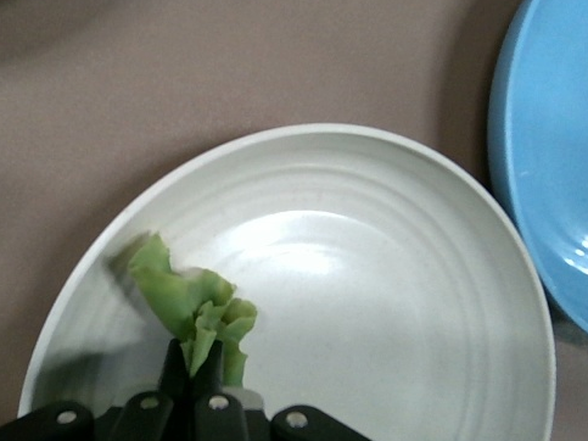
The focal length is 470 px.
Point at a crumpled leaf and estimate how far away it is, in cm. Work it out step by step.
Pixel: (191, 302)
Edge pixels: (166, 328), (234, 287)
Span in the image = √((234 − 166)² + (328 − 287)²) = 79 px
Real span ≈ 2.5 cm
Depth = focal length × real span ÷ span in the image = 470 × 2.5 ÷ 79 = 14.9 cm
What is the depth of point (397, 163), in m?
0.165
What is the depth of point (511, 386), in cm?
18.2
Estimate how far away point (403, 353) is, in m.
0.181
